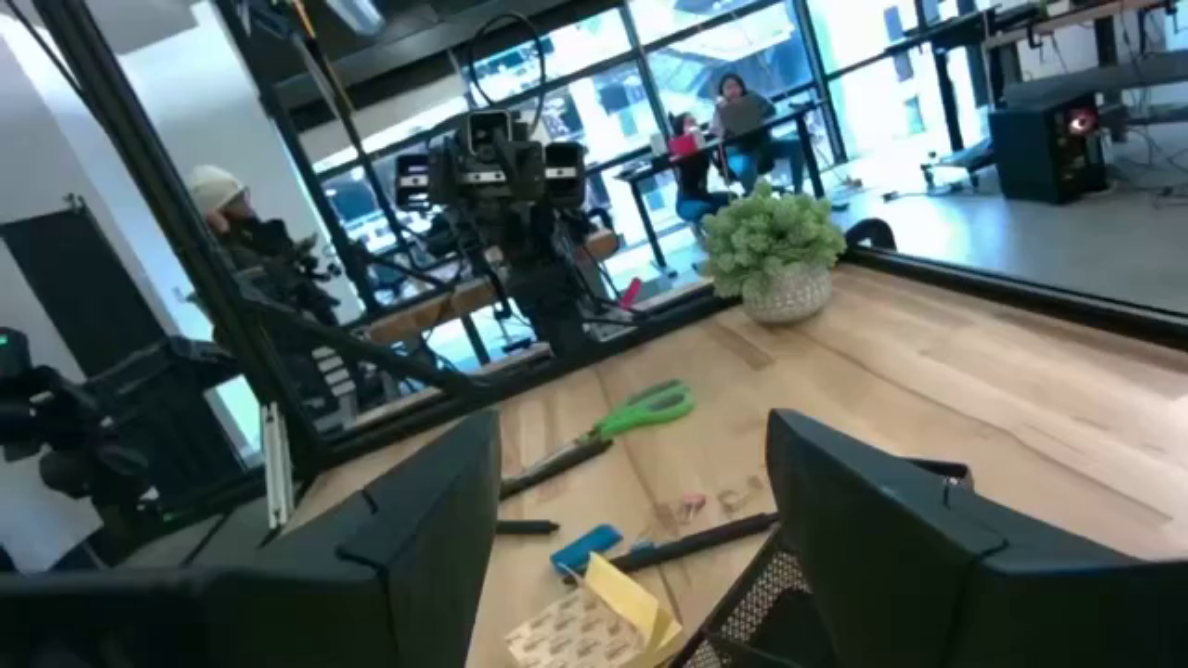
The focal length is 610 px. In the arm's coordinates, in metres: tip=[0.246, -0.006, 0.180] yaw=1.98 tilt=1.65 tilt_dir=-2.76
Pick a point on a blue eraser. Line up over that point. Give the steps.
Blue eraser: pixel (570, 557)
Going straight down, the gripper lands: below the image
Error right in the image: about -0.094 m
Error up in the image: about 0.245 m
Image right, in the arm's axes = (cos(yaw), sin(yaw)) = (cos(1.98), sin(1.98)) = (-0.398, 0.917)
Image up, in the arm's axes = (-sin(yaw), cos(yaw)) = (-0.917, -0.398)
Move = error right * image right + error up * image up = -0.094 * (-0.398, 0.917) + 0.245 * (-0.917, -0.398) = (-0.187, -0.184) m
New position = tip + move = (0.246, -0.006) + (-0.187, -0.184) = (0.059, -0.190) m
Length of the move = sqrt((-0.187)^2 + (-0.184)^2) = 0.262 m
Lined up before the move (within 0.02 m)? 0.262 >= 0.02, so no
